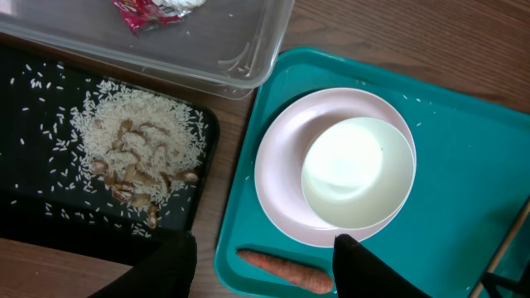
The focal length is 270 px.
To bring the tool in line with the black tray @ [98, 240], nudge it left.
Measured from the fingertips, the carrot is 26.5 cm away.
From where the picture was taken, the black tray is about 31.2 cm away.
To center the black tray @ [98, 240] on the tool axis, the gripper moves 19.6 cm to the left and 16.1 cm down.
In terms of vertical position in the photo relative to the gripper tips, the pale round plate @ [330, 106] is further up.
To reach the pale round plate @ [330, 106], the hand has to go right.
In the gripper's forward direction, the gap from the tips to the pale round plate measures 21.5 cm.
